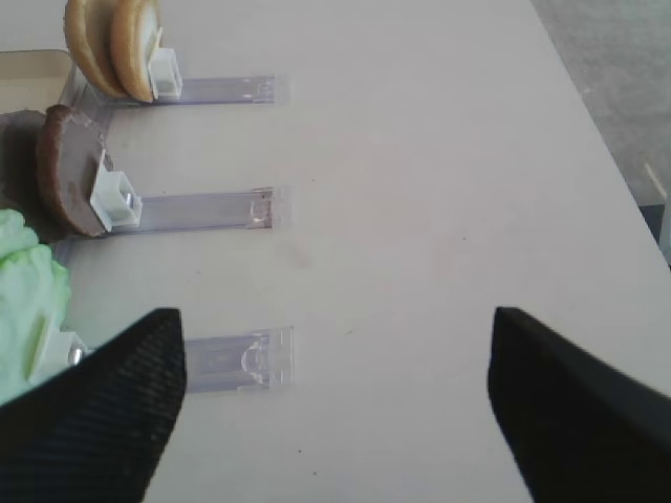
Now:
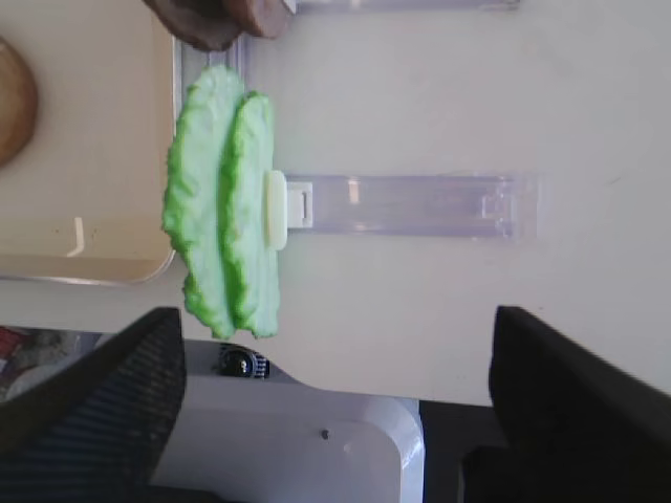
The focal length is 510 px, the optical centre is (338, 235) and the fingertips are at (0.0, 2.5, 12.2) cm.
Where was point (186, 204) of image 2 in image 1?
out of view
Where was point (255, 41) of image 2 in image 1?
[75, 256]
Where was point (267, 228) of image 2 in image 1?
[32, 364]
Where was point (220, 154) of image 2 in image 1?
out of view
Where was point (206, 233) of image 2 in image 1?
out of view
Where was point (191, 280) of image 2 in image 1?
out of view
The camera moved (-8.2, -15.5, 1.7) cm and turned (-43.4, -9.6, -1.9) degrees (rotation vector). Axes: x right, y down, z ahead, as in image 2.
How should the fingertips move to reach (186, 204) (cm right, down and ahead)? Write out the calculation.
Same point in image 1: out of view, so can't triangulate
Estimated depth: about 17.2 cm
Right of the camera = (x - centre x) * depth / focal length = (186 - 338) * 17.2 / 510 = -5.1 cm
Down from the camera = (y - centre y) * depth / focal length = (204 - 235) * 17.2 / 510 = -1.0 cm
From the fingertips = (right, down, depth) - fingertips = (-5.1, -1.0, 17.2) - (0.0, 2.5, 12.2) = (-5.1, -3.5, 5.0) cm
Would the fingertips close on that exact spot? no
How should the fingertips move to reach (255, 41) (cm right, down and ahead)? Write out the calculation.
Same point in image 1: (75, 256)
Lens distortion: small
With the camera's turn undone = (75, 256) rotated by (43.4, 9.6, 1.9) degrees = (122, -202)
Parallax in y = -202 - 41 = -243 px
Pixels from centre = -202 - 235 = -437 px
Depth = (focal length * move down - pixels from centre * move ahead) / parallax = (510 * (-15.5) - (-437) * 1.7) / (-243) = (-7905 - (-742.9)) / (-243) = -7162.1 / (-243) = 29.5 cm
Right of the camera = (x - centre x) * depth / focal length = (255 - 338) * 29.5 / 510 = -4.8 cm
Down from the camera = (y - centre y) * depth / focal length = (41 - 235) * 29.5 / 510 = -11.2 cm
From the fingertips = (right, down, depth) - fingertips = (-4.8, -11.2, 29.5) - (0.0, 2.5, 12.2) = (-4.8, -13.7, 17.3) cm
Would the fingertips close on that exact spot? no
